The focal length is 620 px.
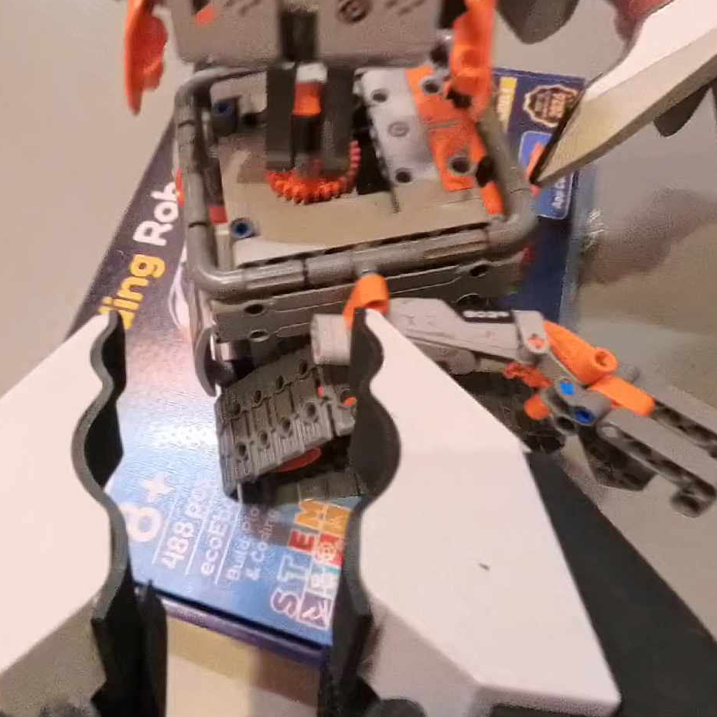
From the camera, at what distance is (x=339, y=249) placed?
0.176 meters

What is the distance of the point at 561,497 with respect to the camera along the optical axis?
90 millimetres

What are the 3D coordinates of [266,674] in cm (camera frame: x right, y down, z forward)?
(-4.4, 14.5, 27.8)

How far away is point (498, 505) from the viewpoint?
0.087 m

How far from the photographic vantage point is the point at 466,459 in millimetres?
95

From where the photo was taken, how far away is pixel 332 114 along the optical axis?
16.6 cm

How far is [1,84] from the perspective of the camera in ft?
1.441

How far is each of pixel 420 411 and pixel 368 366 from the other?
0.020 metres

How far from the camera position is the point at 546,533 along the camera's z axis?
0.084 m

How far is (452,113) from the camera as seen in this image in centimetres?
19.7

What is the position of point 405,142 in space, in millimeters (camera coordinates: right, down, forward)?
(12, -63, 191)

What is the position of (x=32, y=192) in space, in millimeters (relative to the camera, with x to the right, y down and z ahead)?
(-224, -114, 396)

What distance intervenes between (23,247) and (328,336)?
0.297 meters

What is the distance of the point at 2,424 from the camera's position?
8.8 cm

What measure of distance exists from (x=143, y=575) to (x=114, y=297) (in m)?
0.137
